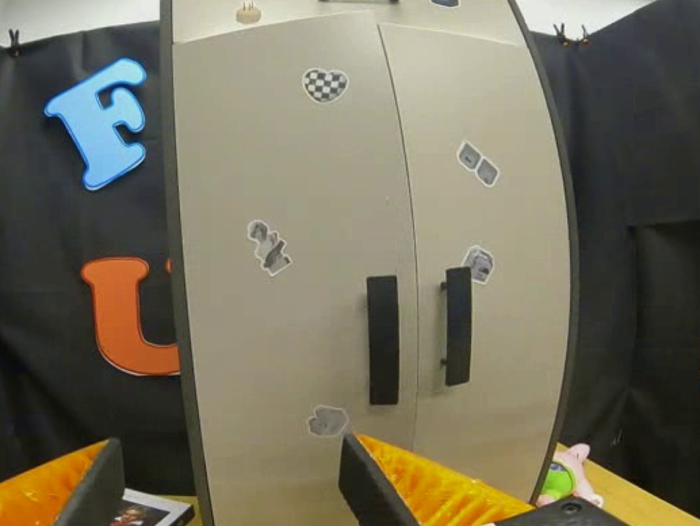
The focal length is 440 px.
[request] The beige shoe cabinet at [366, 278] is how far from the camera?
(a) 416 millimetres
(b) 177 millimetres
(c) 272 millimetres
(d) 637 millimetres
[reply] (a) 416 millimetres
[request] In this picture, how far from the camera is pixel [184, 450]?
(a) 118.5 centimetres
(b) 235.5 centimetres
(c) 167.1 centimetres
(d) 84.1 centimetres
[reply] (d) 84.1 centimetres
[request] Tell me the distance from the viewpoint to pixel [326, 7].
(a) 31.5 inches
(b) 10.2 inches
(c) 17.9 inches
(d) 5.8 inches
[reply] (c) 17.9 inches
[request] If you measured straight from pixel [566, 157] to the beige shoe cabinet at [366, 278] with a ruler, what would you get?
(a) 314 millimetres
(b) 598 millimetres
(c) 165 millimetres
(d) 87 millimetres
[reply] (a) 314 millimetres
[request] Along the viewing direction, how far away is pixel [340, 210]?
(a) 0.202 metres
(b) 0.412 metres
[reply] (b) 0.412 metres
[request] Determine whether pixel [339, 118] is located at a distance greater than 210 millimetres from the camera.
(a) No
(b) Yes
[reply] (b) Yes
